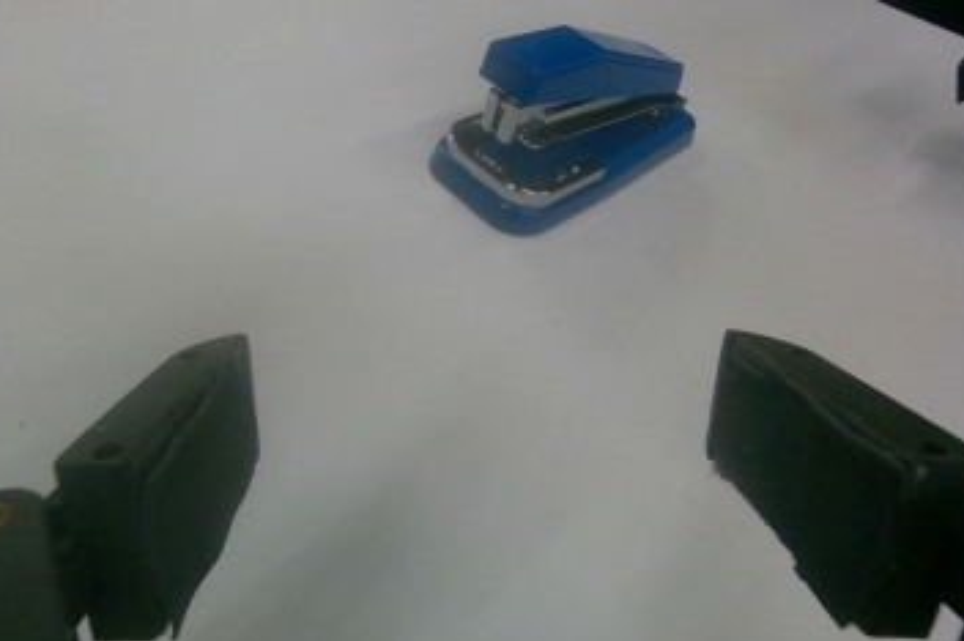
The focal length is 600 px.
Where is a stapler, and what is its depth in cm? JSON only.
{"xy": [584, 119], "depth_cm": 23.6}
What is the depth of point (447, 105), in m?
0.277
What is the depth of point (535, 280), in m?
0.212
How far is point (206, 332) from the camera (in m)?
0.176
